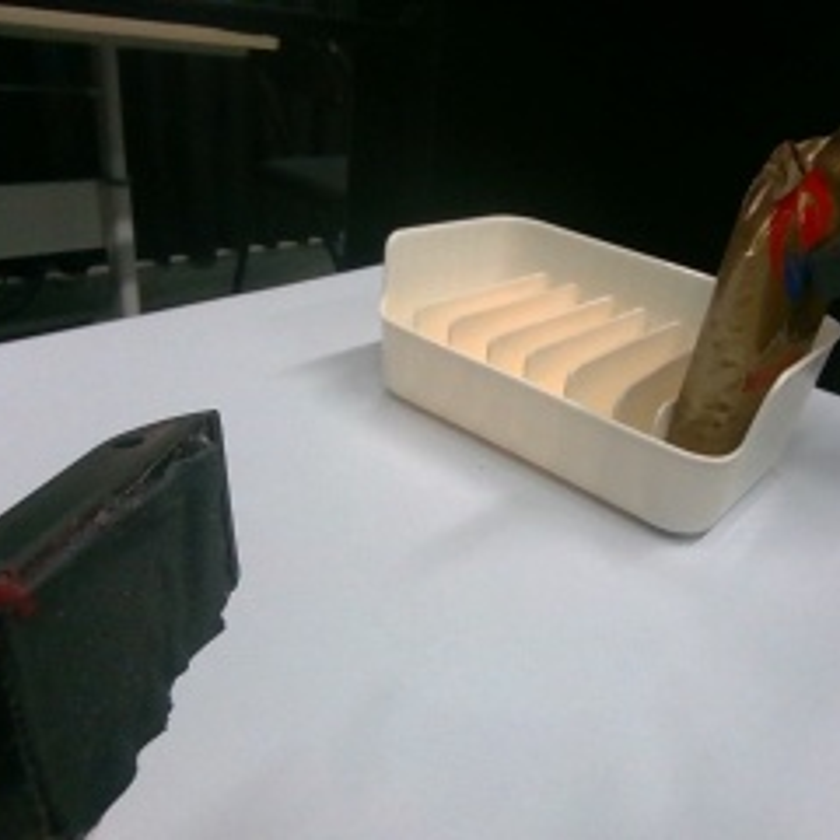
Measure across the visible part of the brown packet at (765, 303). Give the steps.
Actual span ≈ 16.1 cm
Endpoints: (705, 453), (833, 135)
Span in the image = √((833 - 705)² + (453 - 135)²) = 343 px
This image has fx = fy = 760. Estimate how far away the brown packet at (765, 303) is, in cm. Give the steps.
Depth = focal length · actual span / span in the image = 760 · 16.1 / 343 = 35.7 cm
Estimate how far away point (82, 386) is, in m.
0.409
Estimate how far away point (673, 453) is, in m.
0.340
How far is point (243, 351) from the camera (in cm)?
47.7
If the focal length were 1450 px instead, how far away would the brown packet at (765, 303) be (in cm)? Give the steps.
Depth = focal length · actual span / span in the image = 1450 · 16.1 / 343 = 68.1 cm
